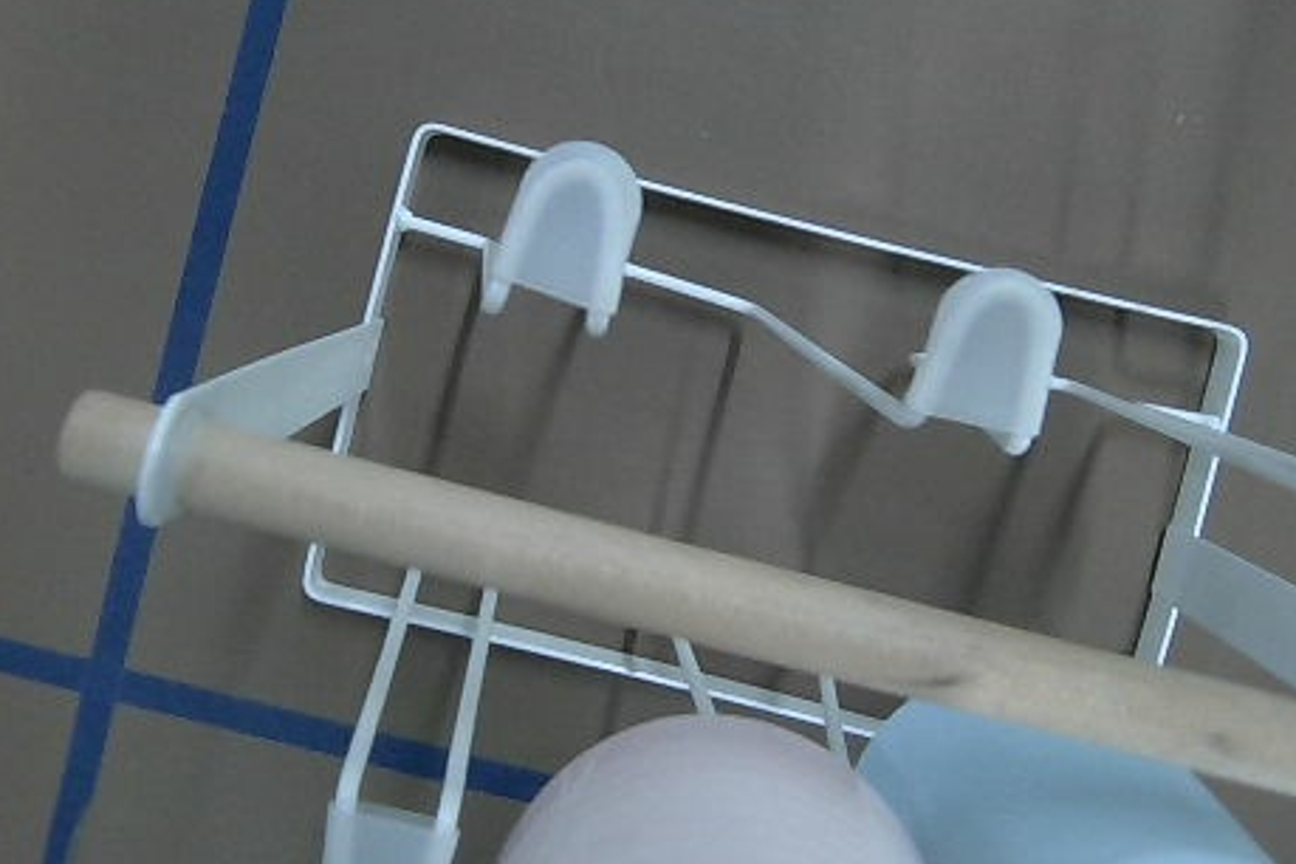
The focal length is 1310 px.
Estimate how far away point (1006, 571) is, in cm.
35.9
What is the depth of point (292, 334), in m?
0.360
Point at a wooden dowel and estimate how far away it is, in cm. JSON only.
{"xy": [628, 577], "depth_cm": 18.7}
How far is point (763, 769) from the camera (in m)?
0.168
